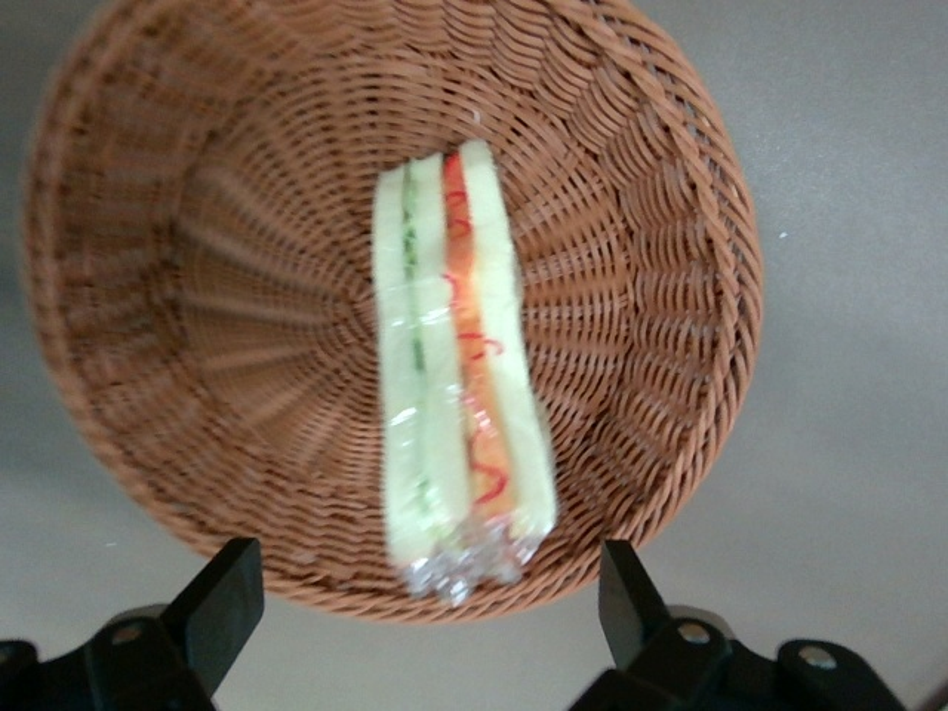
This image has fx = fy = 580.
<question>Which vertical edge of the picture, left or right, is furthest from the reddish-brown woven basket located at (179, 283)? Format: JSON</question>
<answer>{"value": "right"}</answer>
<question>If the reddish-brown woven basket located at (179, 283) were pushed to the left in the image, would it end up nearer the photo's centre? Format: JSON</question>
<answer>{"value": "no"}</answer>
